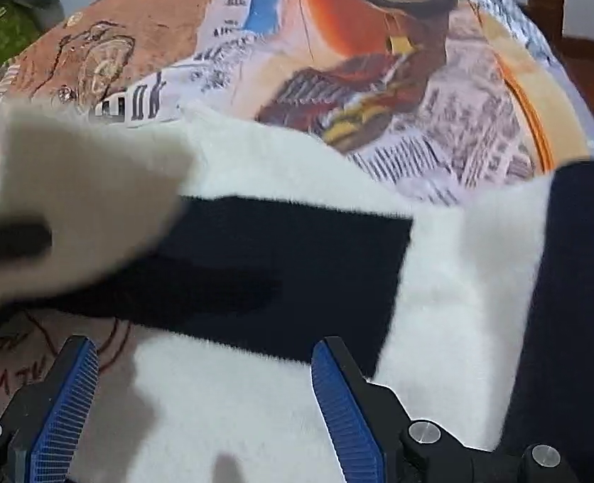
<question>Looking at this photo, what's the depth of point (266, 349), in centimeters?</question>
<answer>Around 20.3 centimeters.</answer>
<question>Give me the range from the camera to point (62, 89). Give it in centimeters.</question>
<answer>Around 57.9 centimeters.</answer>
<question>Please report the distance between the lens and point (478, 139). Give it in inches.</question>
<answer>Around 10.2 inches.</answer>
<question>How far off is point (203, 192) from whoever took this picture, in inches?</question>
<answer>Around 10.7 inches.</answer>
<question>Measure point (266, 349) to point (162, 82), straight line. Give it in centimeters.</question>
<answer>Around 30.5 centimeters.</answer>
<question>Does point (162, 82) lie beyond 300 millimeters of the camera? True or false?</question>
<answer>True.</answer>
